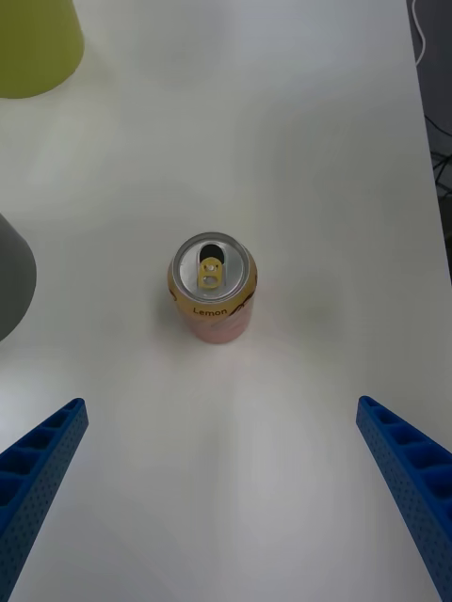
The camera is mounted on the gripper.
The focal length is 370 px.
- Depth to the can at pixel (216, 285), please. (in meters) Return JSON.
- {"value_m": 0.254}
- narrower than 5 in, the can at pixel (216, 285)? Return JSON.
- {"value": true}
